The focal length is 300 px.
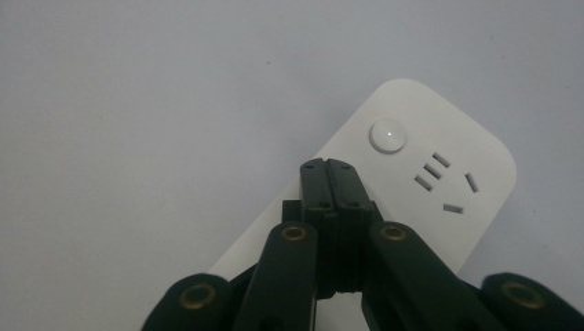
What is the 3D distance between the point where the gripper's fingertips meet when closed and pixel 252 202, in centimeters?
4.2

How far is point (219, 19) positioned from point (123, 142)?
88 mm

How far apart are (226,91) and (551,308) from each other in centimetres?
14.9

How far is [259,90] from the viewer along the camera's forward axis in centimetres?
16.1

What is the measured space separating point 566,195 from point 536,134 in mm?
34

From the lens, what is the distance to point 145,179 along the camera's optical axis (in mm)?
143

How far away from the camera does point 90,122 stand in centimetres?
15.1

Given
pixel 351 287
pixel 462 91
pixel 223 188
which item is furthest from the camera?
pixel 462 91

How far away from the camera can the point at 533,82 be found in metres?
0.172

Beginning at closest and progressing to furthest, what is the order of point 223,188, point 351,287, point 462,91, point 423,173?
point 351,287
point 423,173
point 223,188
point 462,91

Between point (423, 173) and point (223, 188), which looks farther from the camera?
point (223, 188)

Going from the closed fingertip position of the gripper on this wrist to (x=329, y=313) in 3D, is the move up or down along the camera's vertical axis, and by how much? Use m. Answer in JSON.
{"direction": "down", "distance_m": 0.034}

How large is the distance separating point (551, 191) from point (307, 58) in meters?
0.145

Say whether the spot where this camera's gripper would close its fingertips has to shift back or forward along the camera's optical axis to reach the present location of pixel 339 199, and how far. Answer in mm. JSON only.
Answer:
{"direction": "back", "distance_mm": 35}

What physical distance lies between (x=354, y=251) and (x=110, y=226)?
0.380 feet

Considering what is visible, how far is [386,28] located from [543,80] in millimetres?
95

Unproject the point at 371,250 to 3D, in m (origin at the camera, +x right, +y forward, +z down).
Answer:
(0.018, 0.069, 0.020)

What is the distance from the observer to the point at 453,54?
17.5cm

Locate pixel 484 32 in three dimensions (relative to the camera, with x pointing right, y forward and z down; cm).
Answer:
(11.7, 18.1, -8.1)

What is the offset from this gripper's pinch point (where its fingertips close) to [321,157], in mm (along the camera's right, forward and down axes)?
(3, 5, -9)

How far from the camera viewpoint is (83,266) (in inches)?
5.13

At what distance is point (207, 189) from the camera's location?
0.143 metres

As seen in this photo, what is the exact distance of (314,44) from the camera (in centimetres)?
17.1

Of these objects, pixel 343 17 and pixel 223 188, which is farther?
pixel 343 17

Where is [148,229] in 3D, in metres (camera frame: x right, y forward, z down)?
(-0.066, 0.136, 0.029)

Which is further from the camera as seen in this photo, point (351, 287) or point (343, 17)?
point (343, 17)

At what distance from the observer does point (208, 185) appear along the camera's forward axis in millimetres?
144
